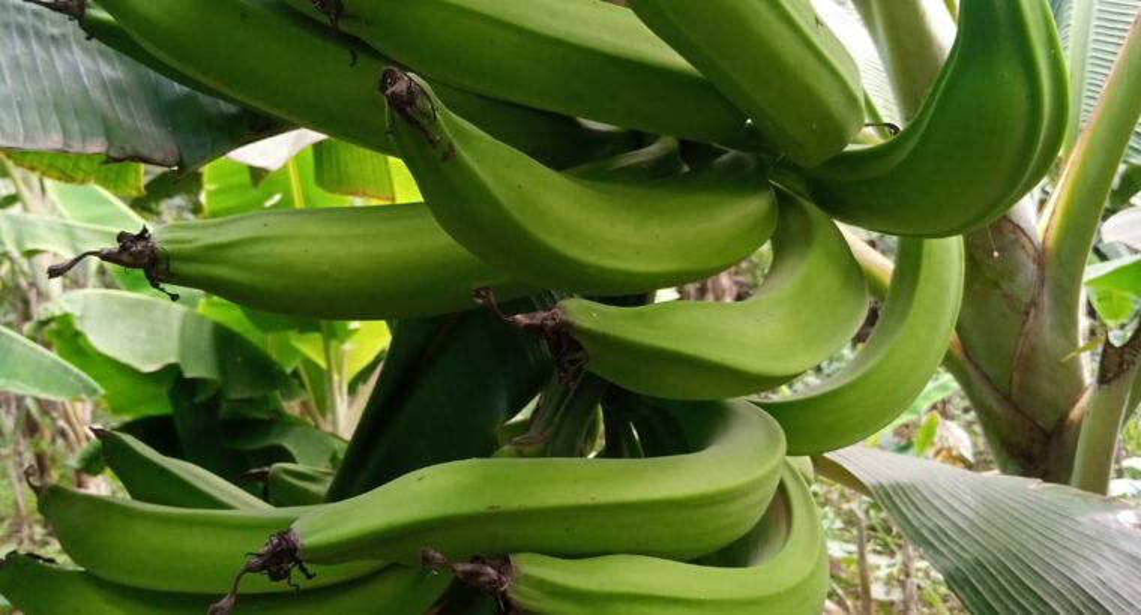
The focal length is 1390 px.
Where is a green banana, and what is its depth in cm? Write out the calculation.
Location: (560, 500)
Endpoints: (258, 554), (776, 468)
Apparent span = sqrt((776 - 258)**2 + (554 - 468)**2) = 525 px
Actual span ~ 24.6 cm
Distance from the camera = focal length * actual span / apparent span = 1390 * 24.6 / 525 = 65.1 cm
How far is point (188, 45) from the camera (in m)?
0.68
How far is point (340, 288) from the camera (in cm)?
68.7
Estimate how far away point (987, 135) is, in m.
0.65
